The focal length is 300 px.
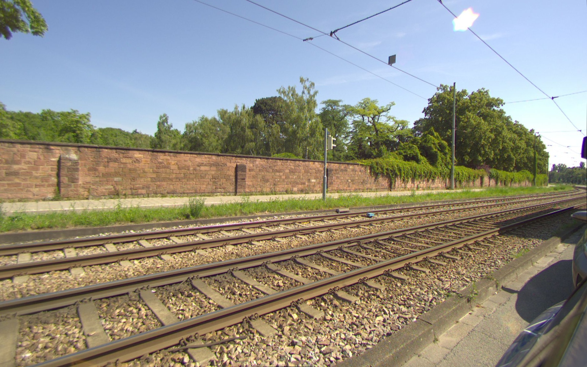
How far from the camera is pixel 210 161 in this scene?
14924mm

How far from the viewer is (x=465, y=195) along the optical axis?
21.2 metres

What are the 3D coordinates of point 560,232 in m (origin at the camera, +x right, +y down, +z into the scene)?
(7.36, 1.39, 8.24)

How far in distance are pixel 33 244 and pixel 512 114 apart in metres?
78.8

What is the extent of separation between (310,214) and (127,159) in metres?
7.91

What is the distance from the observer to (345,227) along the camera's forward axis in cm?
880

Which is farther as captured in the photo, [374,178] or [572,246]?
[374,178]

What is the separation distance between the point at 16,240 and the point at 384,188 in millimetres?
22903

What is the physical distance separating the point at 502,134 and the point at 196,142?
2185 inches

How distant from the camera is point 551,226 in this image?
1002cm

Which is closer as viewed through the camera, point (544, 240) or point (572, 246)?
point (572, 246)

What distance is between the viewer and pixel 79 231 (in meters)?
6.64

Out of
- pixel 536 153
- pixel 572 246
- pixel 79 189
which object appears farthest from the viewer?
pixel 536 153

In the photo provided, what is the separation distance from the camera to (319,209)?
451 inches

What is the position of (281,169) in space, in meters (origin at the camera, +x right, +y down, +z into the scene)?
(-0.49, -0.61, 17.79)

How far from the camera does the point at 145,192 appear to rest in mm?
13058

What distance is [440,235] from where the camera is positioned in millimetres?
7993

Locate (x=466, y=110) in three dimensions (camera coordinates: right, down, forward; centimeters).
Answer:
(2764, -1050, 4754)

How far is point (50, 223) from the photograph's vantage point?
21.5 feet

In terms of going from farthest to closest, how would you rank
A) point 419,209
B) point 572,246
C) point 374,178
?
point 374,178, point 419,209, point 572,246

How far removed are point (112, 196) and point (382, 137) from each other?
39.8 m

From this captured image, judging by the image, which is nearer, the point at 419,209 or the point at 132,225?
the point at 132,225

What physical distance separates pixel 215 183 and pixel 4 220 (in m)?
9.05
